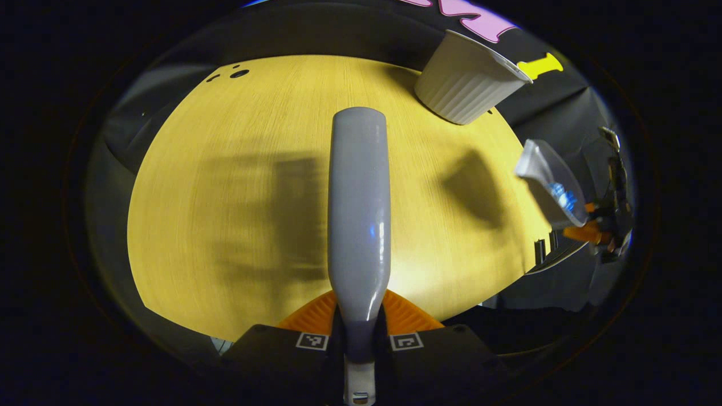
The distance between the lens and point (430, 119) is 31.2 centimeters.
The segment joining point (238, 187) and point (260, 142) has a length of 7.4 centimeters.
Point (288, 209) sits 19.8 centimeters from the camera.
